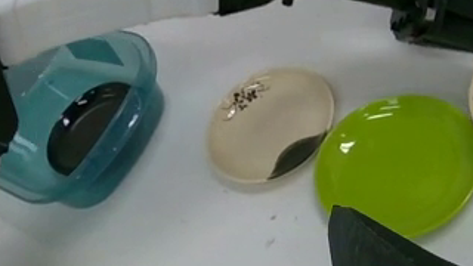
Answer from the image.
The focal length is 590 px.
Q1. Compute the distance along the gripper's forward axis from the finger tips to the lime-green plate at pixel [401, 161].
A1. The lime-green plate at pixel [401, 161]: 25.4 cm.

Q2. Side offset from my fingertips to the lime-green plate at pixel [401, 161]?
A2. Something like 21.0 cm to the right.

